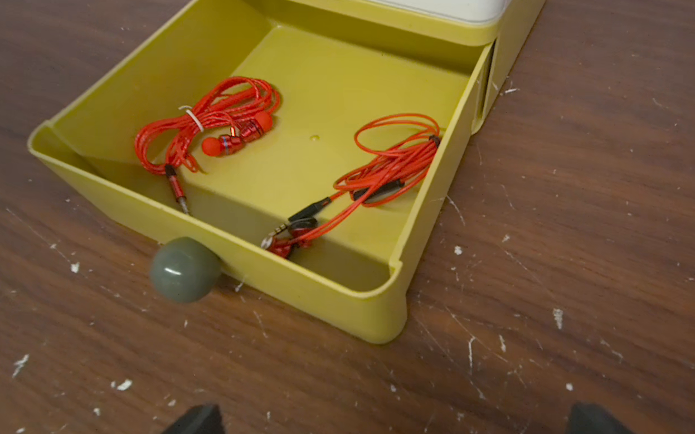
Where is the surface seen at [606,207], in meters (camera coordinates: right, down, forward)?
(0.152, -0.005, 0.206)

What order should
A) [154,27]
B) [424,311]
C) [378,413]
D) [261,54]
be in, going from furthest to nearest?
[154,27], [261,54], [424,311], [378,413]

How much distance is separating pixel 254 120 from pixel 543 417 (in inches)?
9.24

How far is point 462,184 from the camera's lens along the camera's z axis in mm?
228

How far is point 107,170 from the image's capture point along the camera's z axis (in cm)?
24.2

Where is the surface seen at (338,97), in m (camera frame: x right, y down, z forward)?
(-0.005, -0.083, 0.278)

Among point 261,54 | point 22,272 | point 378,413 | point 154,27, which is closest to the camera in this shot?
point 378,413

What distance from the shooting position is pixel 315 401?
174 mm

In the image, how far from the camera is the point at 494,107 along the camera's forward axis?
0.850ft

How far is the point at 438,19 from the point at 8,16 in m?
0.495

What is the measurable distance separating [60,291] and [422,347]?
0.679 ft

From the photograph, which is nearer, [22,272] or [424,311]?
[424,311]

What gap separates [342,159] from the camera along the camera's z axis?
248mm

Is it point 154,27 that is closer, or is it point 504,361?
point 504,361

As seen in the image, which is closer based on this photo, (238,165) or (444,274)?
(444,274)

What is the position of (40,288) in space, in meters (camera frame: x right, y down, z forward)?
(-0.175, 0.038, 0.233)

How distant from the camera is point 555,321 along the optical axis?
0.580ft

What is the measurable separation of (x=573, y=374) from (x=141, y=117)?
0.279 m

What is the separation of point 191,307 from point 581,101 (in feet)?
0.930

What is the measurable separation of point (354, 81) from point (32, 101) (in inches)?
11.14

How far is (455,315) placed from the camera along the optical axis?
0.611ft

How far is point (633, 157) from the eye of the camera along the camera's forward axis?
0.730 feet

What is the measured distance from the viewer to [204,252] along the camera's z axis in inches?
7.16
